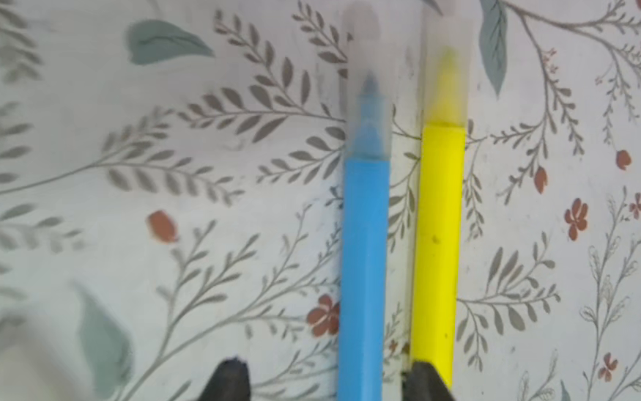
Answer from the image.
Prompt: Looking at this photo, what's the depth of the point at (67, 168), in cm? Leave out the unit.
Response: 12.8

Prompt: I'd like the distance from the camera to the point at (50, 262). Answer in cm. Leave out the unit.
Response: 13.2

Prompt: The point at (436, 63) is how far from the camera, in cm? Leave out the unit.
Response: 17.2

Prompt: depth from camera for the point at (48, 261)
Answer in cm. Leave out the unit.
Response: 13.2

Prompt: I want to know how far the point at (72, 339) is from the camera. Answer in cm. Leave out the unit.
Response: 14.0

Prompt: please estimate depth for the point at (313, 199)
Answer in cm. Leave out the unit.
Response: 16.2

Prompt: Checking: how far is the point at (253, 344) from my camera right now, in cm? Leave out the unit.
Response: 16.4

